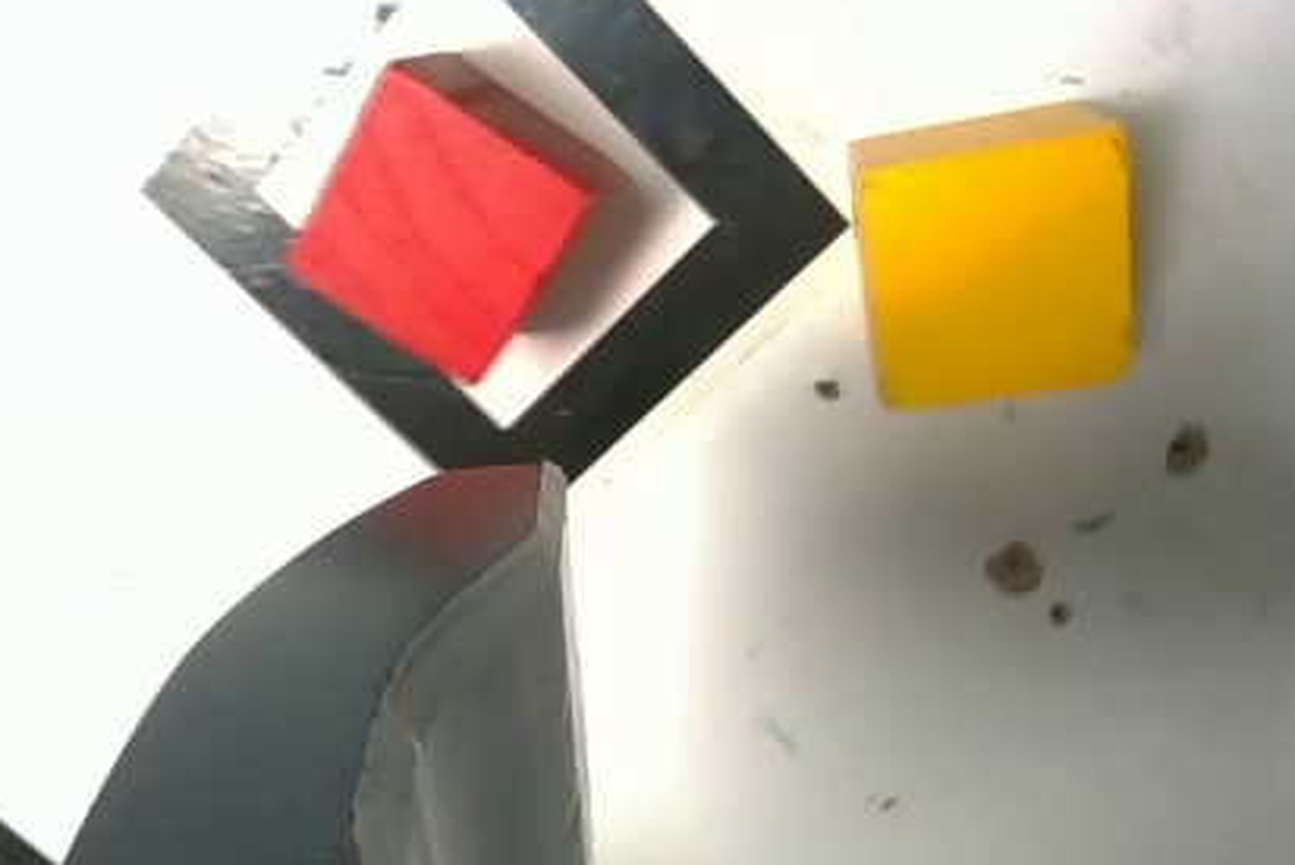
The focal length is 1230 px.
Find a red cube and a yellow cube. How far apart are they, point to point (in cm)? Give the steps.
Red cube: pixel (441, 228), depth ≈ 20.7 cm
Yellow cube: pixel (991, 221), depth ≈ 19.0 cm
Difference across the image ≈ 8.7 cm
Depth difference = 20.7 − 19.0 = 1.7 cm
Straight-line distance = √(difference across the image² + depth difference²) = √(8.7² + 1.7²) = 8.9 cm
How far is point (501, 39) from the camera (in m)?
0.229
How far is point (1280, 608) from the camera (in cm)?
25.1
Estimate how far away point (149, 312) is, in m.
0.265
